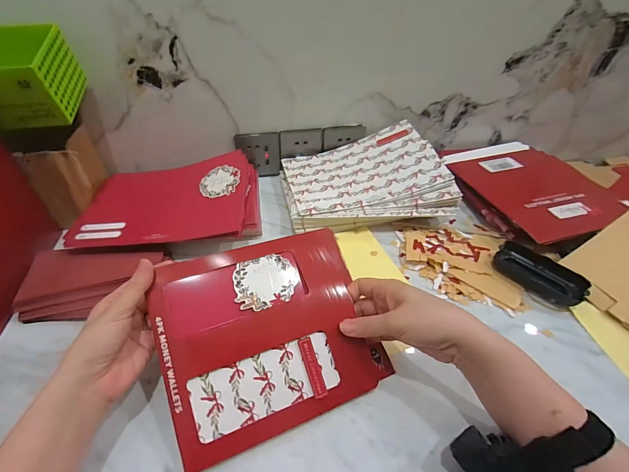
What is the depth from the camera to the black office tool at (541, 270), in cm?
45.2
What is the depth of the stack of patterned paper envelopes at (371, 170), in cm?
56.6
